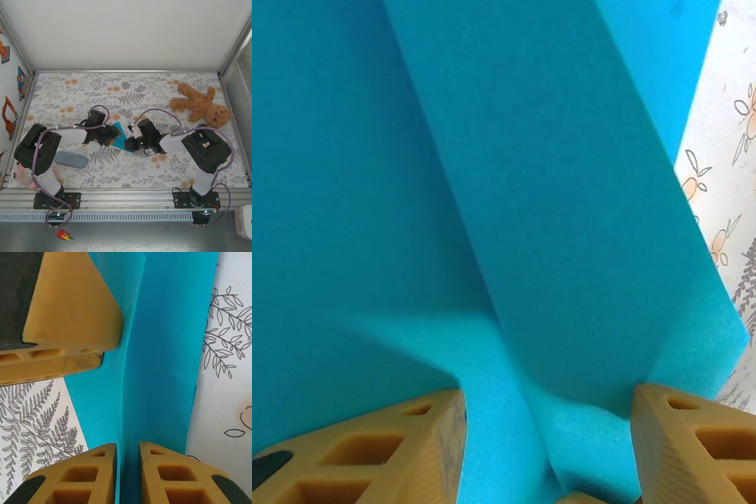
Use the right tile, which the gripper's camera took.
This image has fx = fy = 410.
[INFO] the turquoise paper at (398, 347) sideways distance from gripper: left 2.8 cm
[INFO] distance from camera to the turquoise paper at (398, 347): 7.6 cm
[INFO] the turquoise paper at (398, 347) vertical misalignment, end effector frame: up 2.3 cm
